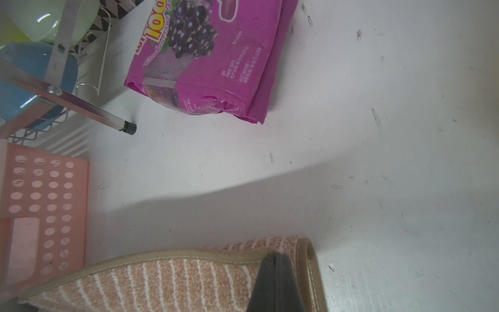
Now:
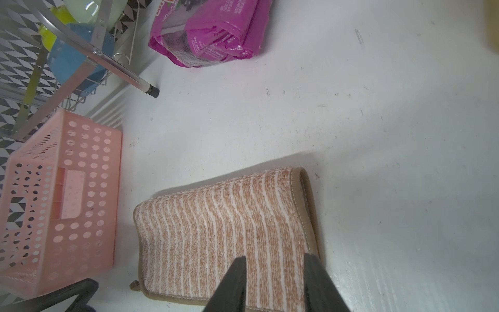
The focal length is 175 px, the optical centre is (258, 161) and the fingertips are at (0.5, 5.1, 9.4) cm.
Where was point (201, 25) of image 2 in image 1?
[197, 89]
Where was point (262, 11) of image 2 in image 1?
[269, 74]
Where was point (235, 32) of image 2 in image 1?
[241, 104]
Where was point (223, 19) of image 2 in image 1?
[226, 89]
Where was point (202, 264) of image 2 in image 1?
out of view
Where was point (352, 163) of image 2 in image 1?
[370, 261]
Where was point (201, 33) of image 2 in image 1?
[196, 97]
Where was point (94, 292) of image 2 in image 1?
out of view
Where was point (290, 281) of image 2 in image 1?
out of view
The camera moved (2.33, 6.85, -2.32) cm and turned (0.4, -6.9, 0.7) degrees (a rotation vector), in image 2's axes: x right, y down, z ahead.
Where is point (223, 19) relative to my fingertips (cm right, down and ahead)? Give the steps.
In image 1: (226, 89)
Lens distortion: small, but non-square pixels can throw off triangulation
Depth ≈ 16.0 cm
Right of the camera ≈ -3.2 cm
Down from the camera ≈ -12.1 cm
From the fingertips = (right, down, depth) - fingertips = (-3.2, -12.1, 16.0) - (0.5, 5.1, 9.4) = (-3.7, -17.2, 6.6) cm
Would closing now pinch that exact spot? no
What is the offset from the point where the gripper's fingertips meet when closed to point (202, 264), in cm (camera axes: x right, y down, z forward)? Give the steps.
In image 1: out of view, so can't triangulate
Depth ≈ 19.6 cm
Right of the camera ≈ -6.3 cm
Down from the camera ≈ 10.9 cm
From the fingertips = (right, down, depth) - fingertips = (-6.3, 10.9, 19.6) - (0.5, 5.1, 9.4) = (-6.8, 5.8, 10.2) cm
Would closing now pinch that exact spot? no
